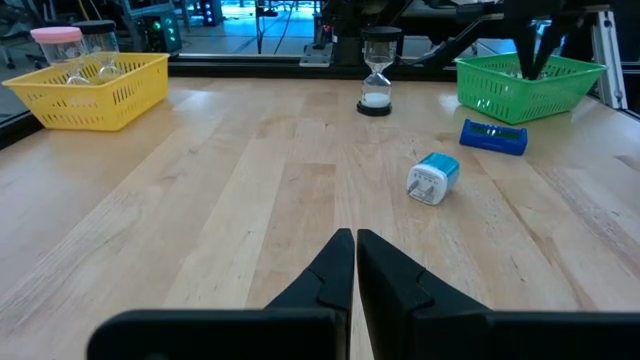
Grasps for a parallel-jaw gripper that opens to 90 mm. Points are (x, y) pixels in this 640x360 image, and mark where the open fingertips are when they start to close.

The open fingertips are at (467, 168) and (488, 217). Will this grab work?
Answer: No

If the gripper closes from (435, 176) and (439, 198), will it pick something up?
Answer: No

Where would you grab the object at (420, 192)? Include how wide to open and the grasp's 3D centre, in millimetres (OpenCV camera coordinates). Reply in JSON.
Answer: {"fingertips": [[400, 177], [463, 194]], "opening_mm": 52, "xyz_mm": [89, 2, 266]}

